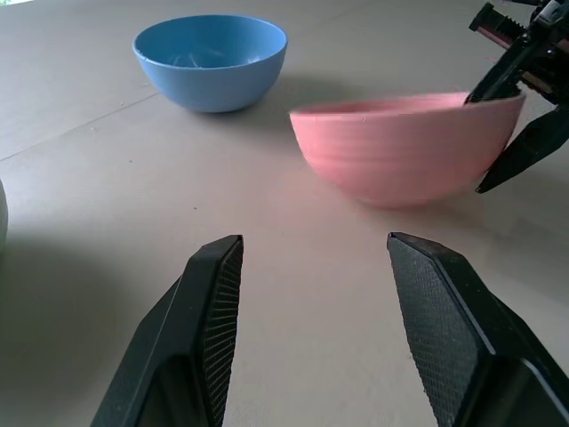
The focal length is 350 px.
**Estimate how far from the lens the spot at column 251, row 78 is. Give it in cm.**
28.4 centimeters or so.

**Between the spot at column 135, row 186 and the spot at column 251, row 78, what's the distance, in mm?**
About 125 millimeters apart.

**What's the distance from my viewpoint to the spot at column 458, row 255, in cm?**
Its depth is about 7.6 centimeters.

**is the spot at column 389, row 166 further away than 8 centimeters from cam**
Yes.

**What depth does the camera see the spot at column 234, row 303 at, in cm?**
It's roughly 8.6 centimeters from the lens.

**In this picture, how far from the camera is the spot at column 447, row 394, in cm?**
About 6.7 centimeters.

